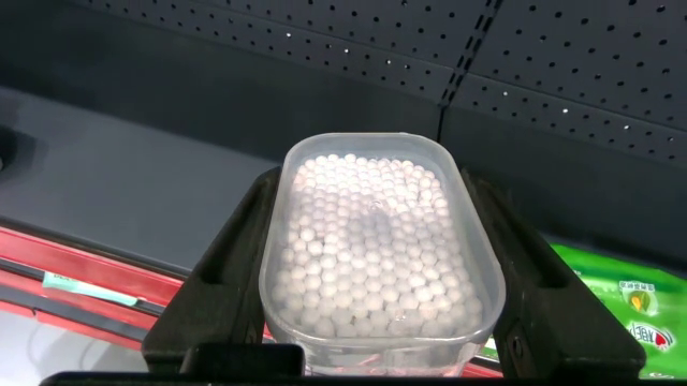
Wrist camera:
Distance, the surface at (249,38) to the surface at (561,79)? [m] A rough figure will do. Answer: The distance is about 0.38 meters.
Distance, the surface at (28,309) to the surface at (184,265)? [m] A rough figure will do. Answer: The distance is about 1.05 meters.
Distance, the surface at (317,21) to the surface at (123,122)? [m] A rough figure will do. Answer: The distance is about 0.25 meters.
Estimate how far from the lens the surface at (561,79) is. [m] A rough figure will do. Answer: It's about 0.40 meters away.
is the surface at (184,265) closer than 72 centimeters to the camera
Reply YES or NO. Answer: YES.
